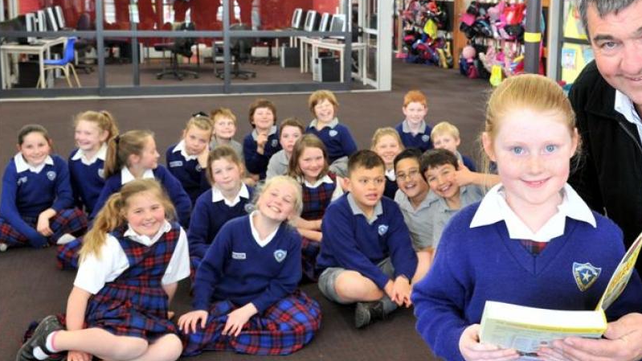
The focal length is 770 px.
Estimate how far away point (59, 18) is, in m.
10.742
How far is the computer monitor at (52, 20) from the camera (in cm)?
1068.0
